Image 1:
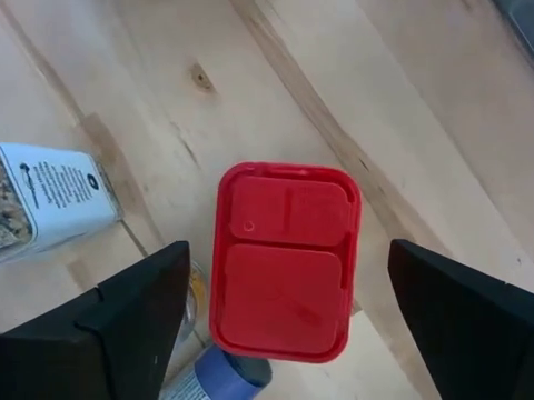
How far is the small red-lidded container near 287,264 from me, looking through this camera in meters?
0.119m
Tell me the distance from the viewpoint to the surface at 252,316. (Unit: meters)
0.121m
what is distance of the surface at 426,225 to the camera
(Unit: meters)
0.193m
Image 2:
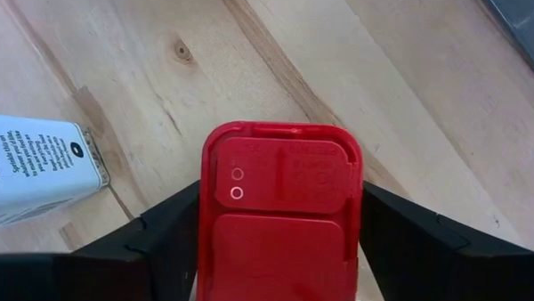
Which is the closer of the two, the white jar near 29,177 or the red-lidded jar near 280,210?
the red-lidded jar
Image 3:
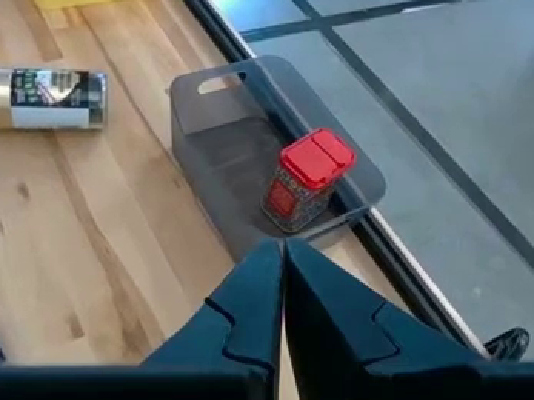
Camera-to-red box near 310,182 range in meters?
0.432m
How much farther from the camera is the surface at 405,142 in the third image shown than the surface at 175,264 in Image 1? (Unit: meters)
1.792m
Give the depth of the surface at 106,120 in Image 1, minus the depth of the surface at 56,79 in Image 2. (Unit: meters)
0.030m
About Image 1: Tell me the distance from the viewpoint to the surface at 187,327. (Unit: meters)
0.206m
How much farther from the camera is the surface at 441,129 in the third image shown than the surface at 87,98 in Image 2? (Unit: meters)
1.793m
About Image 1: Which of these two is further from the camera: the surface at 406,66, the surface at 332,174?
the surface at 406,66
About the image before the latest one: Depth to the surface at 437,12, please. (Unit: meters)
0.157m
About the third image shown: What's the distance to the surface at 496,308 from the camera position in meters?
1.553m
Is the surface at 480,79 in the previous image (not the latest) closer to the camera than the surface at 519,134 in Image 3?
yes
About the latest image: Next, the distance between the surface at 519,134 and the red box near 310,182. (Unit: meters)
1.905m
